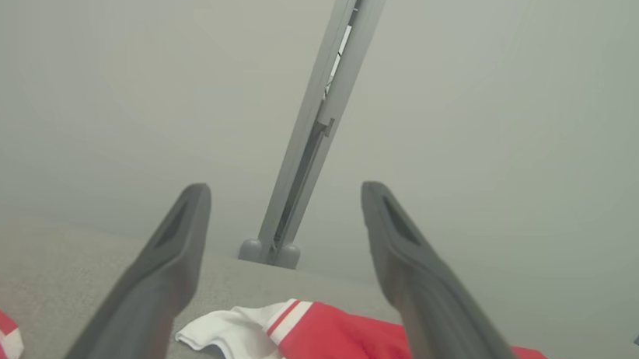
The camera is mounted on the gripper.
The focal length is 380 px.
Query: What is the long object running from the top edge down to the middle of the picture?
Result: a slanted grey metal post
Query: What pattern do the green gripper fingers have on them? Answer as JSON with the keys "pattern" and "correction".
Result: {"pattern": null, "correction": "The gripper fingers are plain grey, not green."}
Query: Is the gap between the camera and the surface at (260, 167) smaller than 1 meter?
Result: yes
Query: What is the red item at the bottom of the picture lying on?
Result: a grey surface
